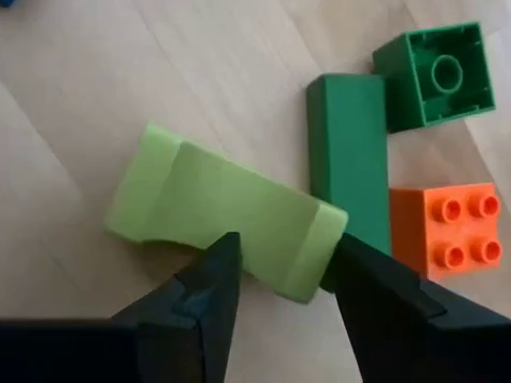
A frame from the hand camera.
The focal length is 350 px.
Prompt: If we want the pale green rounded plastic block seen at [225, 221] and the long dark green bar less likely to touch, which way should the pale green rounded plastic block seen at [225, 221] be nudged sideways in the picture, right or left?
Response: Left.

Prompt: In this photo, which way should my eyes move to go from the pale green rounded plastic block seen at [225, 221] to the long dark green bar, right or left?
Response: Right.

